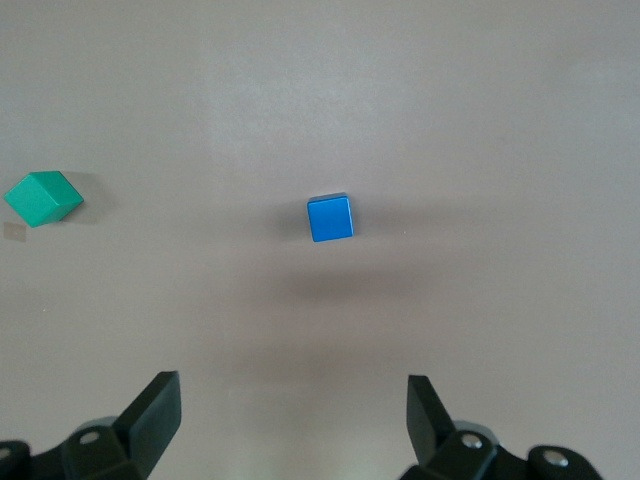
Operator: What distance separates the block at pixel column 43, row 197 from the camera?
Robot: 46.3 cm.
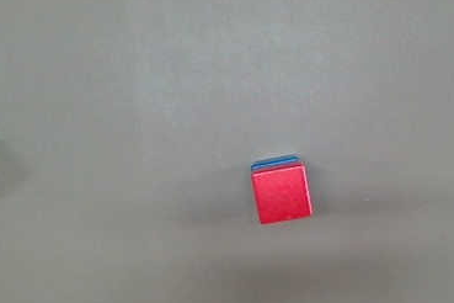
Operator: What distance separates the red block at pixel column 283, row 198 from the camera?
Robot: 44.5 cm.
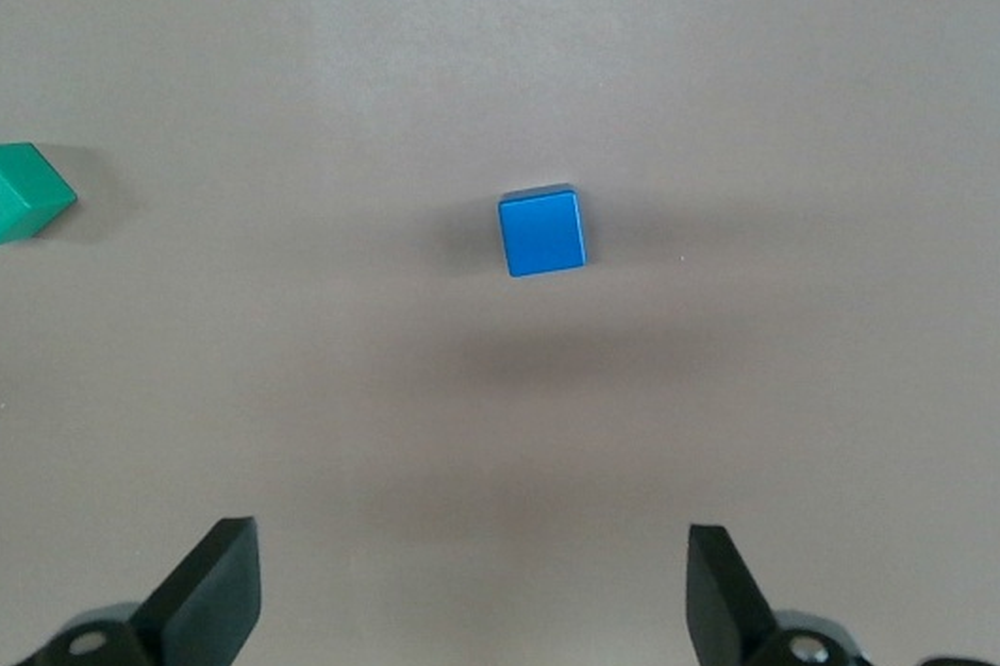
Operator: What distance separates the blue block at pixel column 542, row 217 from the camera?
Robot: 46.0 cm.
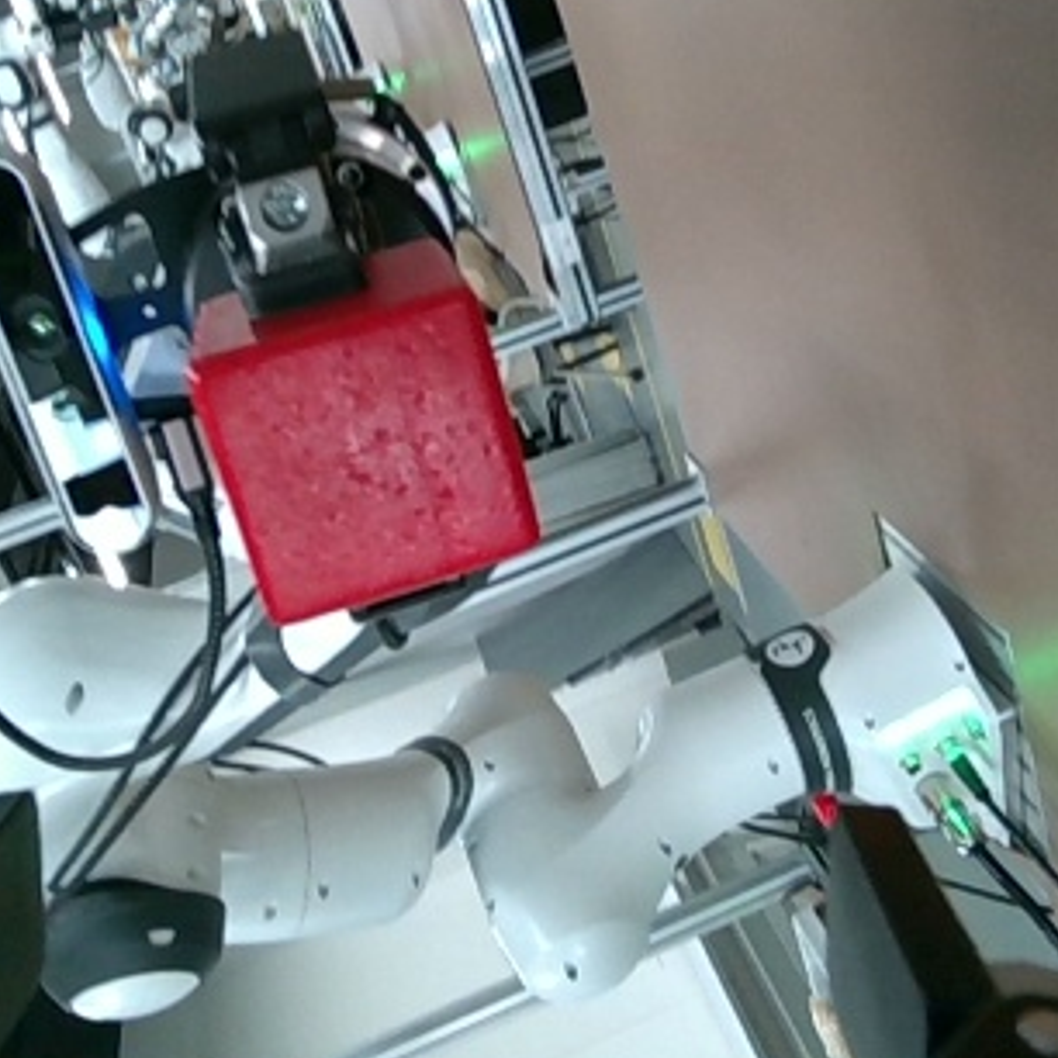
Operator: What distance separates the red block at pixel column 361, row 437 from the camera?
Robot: 21.3 cm.
